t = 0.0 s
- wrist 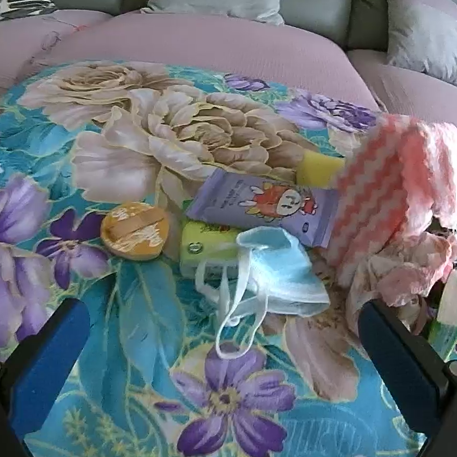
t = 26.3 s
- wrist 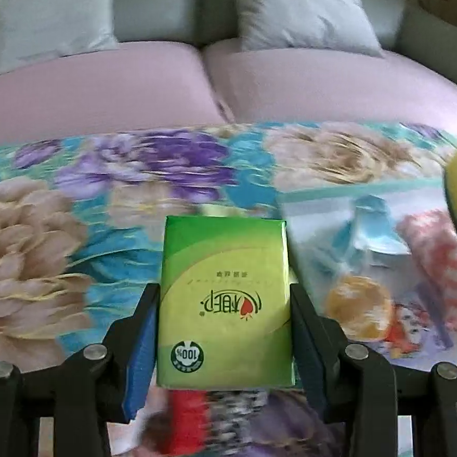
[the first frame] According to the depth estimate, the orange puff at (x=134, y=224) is 9.0 in from the camera.
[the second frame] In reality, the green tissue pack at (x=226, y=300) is 1.7 in wide.
